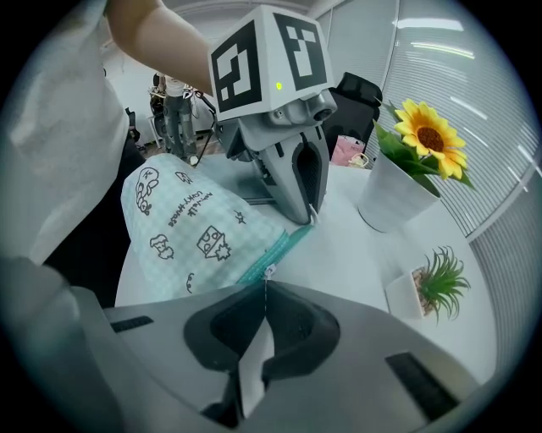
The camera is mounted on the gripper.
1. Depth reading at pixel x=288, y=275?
4.9 in.
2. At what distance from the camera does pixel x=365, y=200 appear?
6.7 in.
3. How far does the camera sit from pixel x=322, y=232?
6.3 in.
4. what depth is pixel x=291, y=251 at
5.6 in.
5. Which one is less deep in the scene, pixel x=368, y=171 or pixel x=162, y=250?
Pixel x=162, y=250.
